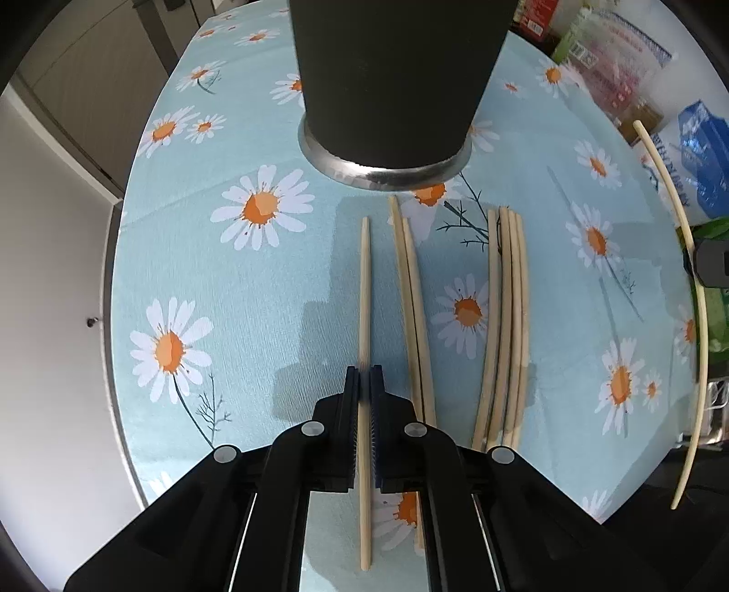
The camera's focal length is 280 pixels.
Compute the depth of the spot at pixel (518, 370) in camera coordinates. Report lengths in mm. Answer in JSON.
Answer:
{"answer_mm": 129}
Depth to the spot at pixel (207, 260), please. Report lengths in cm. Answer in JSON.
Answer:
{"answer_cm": 14.1}
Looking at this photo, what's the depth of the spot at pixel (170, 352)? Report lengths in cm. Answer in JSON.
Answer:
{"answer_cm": 12.9}
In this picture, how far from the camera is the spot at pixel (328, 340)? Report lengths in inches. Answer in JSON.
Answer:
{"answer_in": 5.2}
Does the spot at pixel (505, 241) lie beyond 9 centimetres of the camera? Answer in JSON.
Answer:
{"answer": true}
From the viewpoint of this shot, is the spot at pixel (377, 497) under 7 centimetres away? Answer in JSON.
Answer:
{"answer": false}
